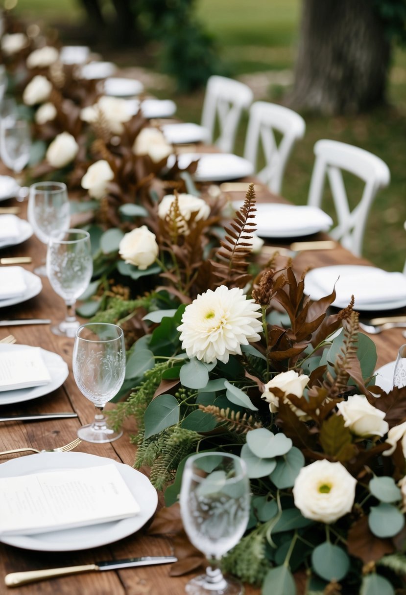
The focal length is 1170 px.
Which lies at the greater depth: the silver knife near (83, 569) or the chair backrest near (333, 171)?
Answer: Looks like the chair backrest.
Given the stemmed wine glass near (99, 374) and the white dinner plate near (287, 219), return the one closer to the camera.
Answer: The stemmed wine glass, it seems.
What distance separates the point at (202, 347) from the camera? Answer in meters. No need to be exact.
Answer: I'd estimate 1.7m.
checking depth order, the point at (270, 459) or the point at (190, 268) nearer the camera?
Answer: The point at (270, 459) sits closer.
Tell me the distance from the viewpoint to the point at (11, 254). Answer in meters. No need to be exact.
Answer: It's roughly 2.7m from the lens.
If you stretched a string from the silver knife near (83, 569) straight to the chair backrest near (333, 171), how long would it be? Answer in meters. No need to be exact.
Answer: 2.1m
